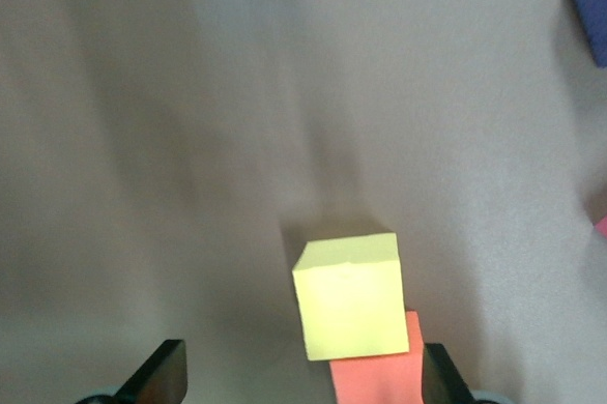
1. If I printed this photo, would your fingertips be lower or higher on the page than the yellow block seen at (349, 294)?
lower
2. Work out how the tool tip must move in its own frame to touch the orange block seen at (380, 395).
41 mm right, 57 mm down, 76 mm forward
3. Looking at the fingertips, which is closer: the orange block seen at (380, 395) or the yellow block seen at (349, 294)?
yellow block
